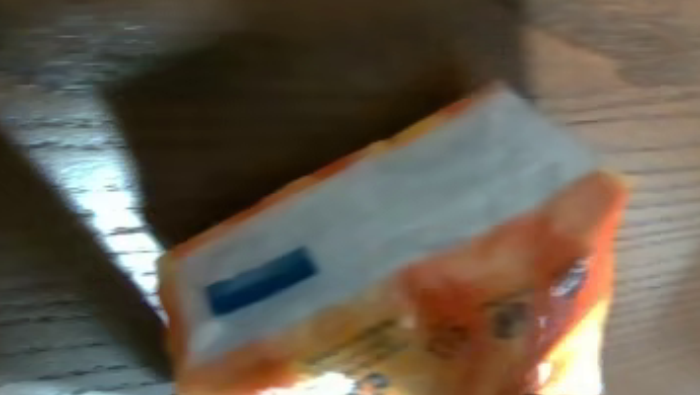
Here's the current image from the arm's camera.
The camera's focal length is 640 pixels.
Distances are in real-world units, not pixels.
The distance separating the spot at [411, 320] and the spot at [316, 46] is roughly thirty-four millimetres.
The spot at [541, 32] is at a depth of eighty-nine millimetres.
The spot at [107, 318] appears at a camera distance of eighty-five millimetres.
The z-distance from the camera to the spot at [411, 320] is seventy-four millimetres.
The range from the camera to the spot at [215, 166] is seventy-nine millimetres.
The camera is separated from the spot at [346, 18] by seventy-five millimetres.
From the lens, the spot at [363, 6] is about seventy-five millimetres away.
